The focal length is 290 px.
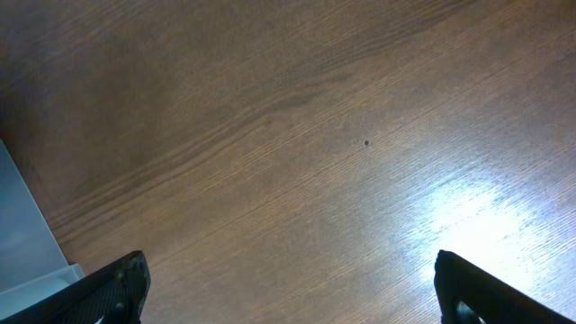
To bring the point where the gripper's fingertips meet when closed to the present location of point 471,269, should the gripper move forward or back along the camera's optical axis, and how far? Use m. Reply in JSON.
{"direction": "back", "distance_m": 0.020}

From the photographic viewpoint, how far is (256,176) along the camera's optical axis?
31.5cm

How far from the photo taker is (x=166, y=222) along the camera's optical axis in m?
0.316

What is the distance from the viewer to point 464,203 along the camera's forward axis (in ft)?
1.034

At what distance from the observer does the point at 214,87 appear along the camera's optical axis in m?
0.314

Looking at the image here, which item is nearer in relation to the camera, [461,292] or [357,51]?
[461,292]

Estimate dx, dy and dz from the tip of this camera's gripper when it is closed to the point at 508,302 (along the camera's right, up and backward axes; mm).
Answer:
(48, 4, 33)

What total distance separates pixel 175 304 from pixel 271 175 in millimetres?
177

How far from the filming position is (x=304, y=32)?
0.313 meters

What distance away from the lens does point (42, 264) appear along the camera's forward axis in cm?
31.5

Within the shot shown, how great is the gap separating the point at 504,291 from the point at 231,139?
27.6 centimetres

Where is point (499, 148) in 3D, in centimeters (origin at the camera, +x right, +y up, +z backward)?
(23.2, 1.4, -31.4)

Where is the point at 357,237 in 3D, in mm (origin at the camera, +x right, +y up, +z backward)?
(78, -82, -316)

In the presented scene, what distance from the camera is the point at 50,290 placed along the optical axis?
1.034ft

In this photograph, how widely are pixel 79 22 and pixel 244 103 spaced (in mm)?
200

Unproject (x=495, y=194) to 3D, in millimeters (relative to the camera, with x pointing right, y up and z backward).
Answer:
(229, -37, -315)

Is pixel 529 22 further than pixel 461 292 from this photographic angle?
Yes

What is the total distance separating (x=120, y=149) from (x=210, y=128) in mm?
101

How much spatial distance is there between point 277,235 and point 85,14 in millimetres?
317

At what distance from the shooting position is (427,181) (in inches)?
12.39

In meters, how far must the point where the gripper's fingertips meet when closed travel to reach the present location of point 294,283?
0.242

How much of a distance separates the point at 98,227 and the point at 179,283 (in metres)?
0.107

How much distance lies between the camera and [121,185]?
0.315 metres

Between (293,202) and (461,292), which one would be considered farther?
(293,202)

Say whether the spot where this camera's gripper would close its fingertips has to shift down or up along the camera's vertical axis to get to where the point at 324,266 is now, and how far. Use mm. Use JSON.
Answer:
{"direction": "down", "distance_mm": 80}
